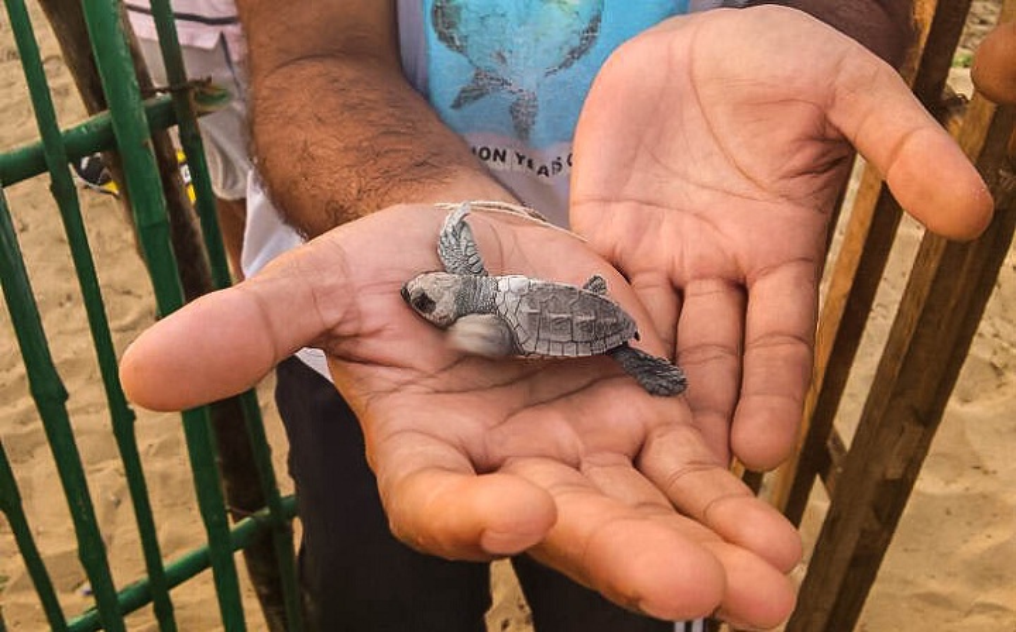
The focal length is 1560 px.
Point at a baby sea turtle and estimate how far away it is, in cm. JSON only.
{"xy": [529, 313], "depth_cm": 42.9}
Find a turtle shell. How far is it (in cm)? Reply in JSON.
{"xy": [559, 318], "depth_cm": 42.7}
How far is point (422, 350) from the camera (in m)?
0.412
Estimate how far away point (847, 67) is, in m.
0.429
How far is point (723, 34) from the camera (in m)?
0.468
